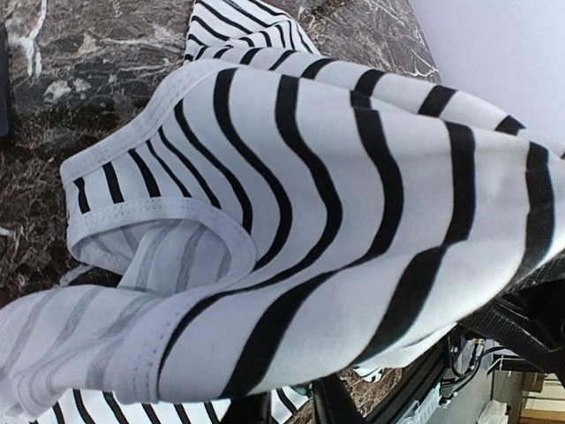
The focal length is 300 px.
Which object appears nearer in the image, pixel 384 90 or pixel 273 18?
pixel 384 90

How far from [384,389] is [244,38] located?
0.361m

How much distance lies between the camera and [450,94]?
61mm

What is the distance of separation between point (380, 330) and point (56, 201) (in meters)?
0.157

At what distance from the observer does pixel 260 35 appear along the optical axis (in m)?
0.215

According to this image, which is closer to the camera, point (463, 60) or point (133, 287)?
point (133, 287)

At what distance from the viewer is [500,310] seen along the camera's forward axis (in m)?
0.069

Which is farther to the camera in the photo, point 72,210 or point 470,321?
point 72,210

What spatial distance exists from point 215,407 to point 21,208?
0.521 ft

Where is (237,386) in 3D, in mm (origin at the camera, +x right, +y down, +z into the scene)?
(-8, 35, 54)

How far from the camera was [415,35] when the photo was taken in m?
0.459

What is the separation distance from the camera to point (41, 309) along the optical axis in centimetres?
10.4

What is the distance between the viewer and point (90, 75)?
143 millimetres

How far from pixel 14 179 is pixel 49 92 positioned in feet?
0.173

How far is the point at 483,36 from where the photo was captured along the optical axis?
45.8 centimetres

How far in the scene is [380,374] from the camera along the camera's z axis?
0.884 feet

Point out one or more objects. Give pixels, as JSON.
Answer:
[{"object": "garment", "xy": [335, 230]}]

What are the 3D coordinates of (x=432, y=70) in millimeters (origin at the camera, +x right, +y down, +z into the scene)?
(288, -262, 475)
